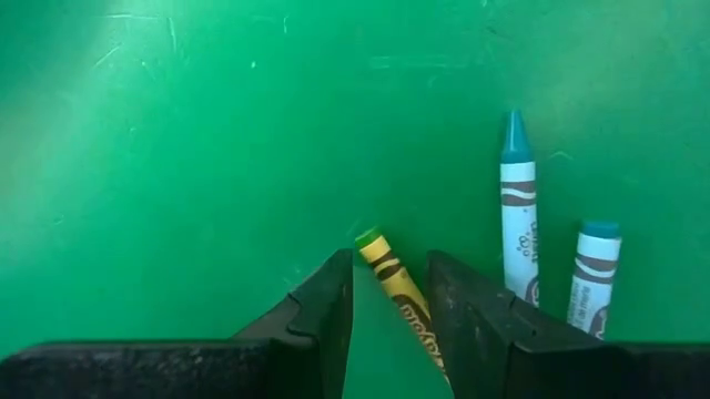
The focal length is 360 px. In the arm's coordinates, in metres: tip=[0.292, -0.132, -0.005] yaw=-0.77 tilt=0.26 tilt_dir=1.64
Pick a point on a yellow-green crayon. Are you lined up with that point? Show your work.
Yellow-green crayon: at (403, 292)
Where the gripper would land: (391, 265)
Gap right in the picture ≈ 0.004 m
Gap up in the picture ≈ -0.007 m
Picture right, in the arm's axes = (cos(yaw), sin(yaw)) = (cos(-0.77), sin(-0.77)) = (0.718, -0.696)
Picture up, in the arm's axes = (-sin(yaw), cos(yaw)) = (0.696, 0.718)
Move = gap right × picture right + gap up × picture up = 0.004 × (0.718, -0.696) + (-0.007) × (0.696, 0.718) = (-0.002, -0.008) m
Goal = tip + move = (0.292, -0.132) + (-0.002, -0.008) = (0.290, -0.140) m
Length of the move = √((-0.002)² + (-0.008)²) = 0.008 m
Lined up (within 0.02 m)? 0.008 < 0.02, so yes
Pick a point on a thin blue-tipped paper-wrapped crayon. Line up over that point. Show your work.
Thin blue-tipped paper-wrapped crayon: at (518, 194)
Where the gripper would land: (391, 265)
Gap right in the picture ≈ 0.034 m
Gap up in the picture ≈ 0.024 m
Picture right, in the arm's axes = (cos(yaw), sin(yaw)) = (cos(-0.77), sin(-0.77)) = (0.718, -0.696)
Picture up, in the arm's axes = (-sin(yaw), cos(yaw)) = (0.696, 0.718)
Move = gap right × picture right + gap up × picture up = 0.034 × (0.718, -0.696) + 0.024 × (0.696, 0.718) = (0.041, -0.006) m
Goal = tip + move = (0.292, -0.132) + (0.041, -0.006) = (0.333, -0.138) m
Length of the move = √(0.041² + (-0.006)²) = 0.041 m
Already lined up (within 0.02 m)? 0.041 ≥ 0.02, so no
